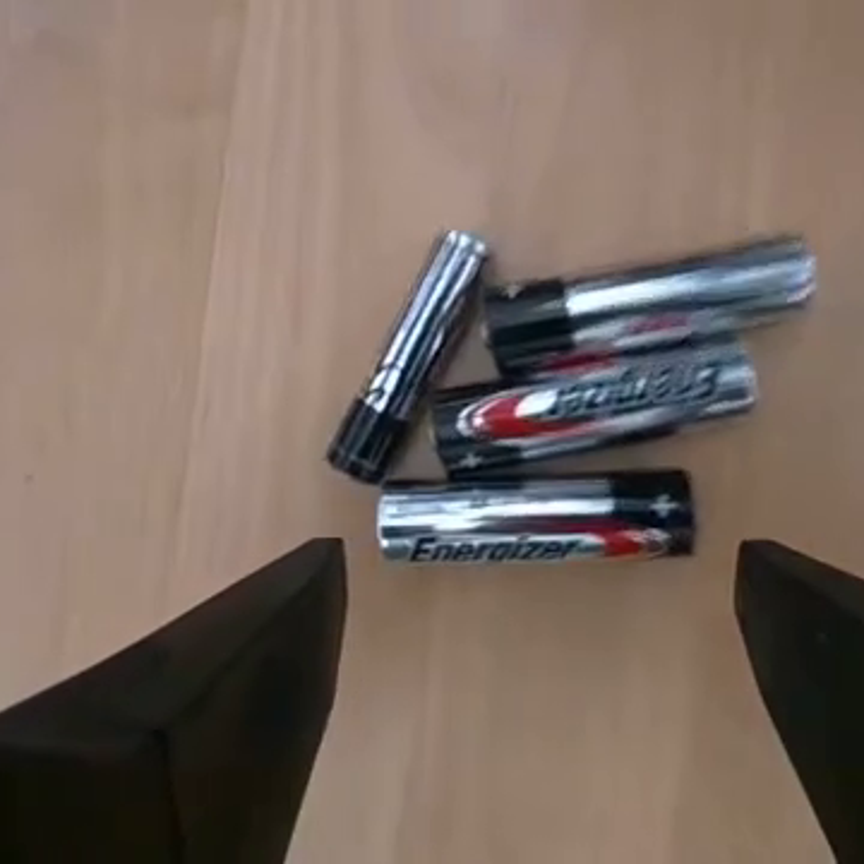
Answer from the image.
Find the true width of the small battery seen at (567, 322). I need it in m.
0.013 metres
Actual length of the small battery seen at (567, 322), please. I need it in m.
0.051 metres
How much distance separates the camera from the small battery seen at (567, 322) (m)?
0.121 metres
